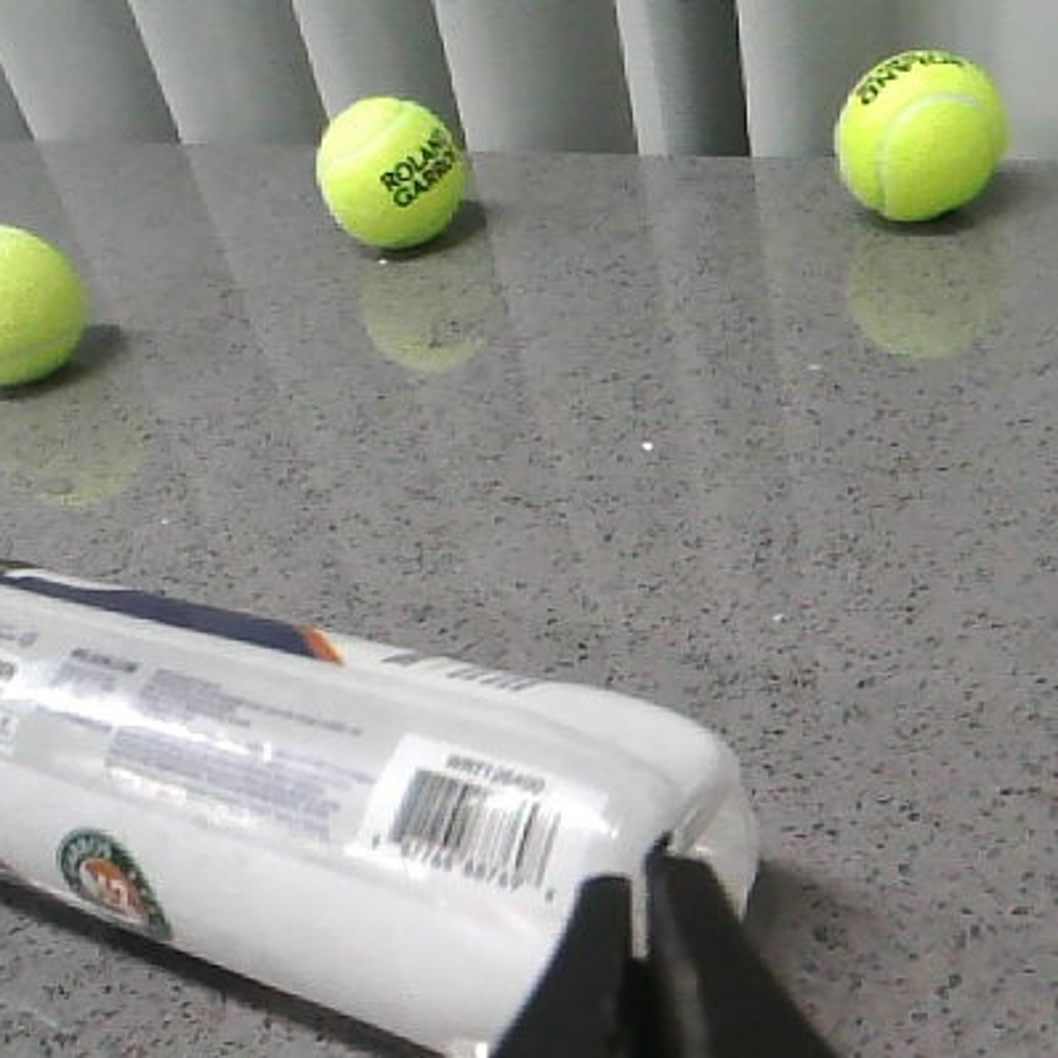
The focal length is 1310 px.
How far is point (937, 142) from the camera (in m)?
0.514
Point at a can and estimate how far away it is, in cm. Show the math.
Location: (357, 822)
Edges: (249, 974), (324, 631)
Size in pixels = √((324 - 249)² + (974 - 631)²) = 351 px
Physical size ≈ 7.1 cm
Distance = focal length × physical size / size in pixels = 1310 × 7.1 / 351 = 26.5 cm
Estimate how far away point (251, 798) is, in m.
0.253
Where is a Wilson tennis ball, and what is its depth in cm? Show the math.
Location: (918, 134)
Edges: (846, 99), (991, 171)
Size in pixels = √((991 - 846)² + (171 - 99)²) = 162 px
Physical size ≈ 6.5 cm
Distance = focal length × physical size / size in pixels = 1310 × 6.5 / 162 = 52.6 cm
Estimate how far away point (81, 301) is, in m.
0.573
